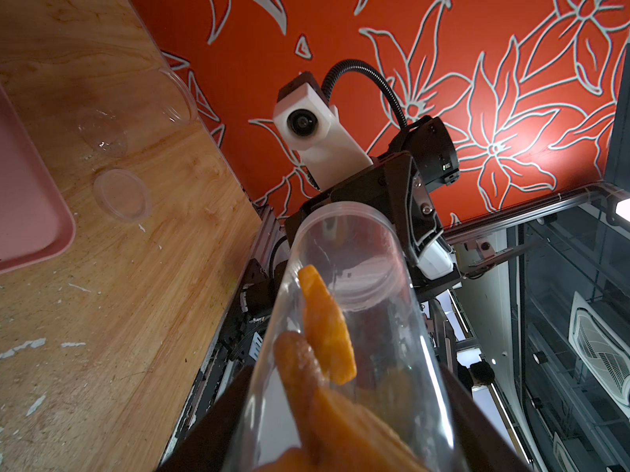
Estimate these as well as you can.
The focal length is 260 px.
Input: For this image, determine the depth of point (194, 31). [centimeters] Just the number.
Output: 58.0
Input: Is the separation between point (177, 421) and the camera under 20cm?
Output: No
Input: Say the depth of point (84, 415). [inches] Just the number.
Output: 10.7
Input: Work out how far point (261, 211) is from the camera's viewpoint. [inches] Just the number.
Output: 30.4
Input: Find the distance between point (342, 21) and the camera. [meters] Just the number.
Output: 0.541
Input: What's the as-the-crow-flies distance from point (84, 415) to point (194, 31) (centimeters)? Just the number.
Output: 64.5
